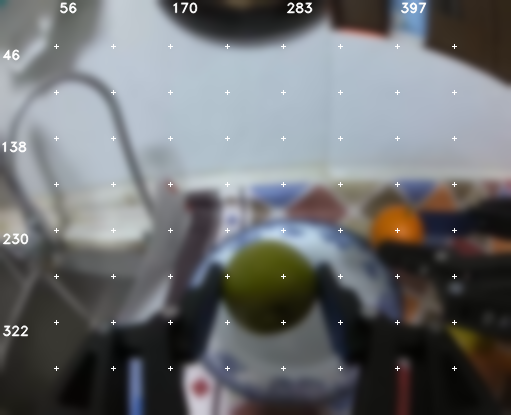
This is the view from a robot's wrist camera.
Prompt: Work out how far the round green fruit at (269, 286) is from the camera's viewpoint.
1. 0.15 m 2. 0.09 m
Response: 2

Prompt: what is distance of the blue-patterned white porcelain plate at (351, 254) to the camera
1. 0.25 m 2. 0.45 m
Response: 1

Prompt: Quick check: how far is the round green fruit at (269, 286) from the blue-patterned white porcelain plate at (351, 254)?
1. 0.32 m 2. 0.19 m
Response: 2

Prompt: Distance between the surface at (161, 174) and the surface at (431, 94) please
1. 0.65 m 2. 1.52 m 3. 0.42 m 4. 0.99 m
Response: 3

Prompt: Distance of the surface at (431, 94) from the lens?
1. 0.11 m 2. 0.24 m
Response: 2

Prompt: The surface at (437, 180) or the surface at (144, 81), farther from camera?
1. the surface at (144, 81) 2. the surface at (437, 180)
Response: 2

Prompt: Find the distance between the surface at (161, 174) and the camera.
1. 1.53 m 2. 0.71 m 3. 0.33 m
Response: 3

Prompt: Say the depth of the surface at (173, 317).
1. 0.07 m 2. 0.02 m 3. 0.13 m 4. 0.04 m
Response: 1

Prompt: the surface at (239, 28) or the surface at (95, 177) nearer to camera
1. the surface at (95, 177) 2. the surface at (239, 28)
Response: 2

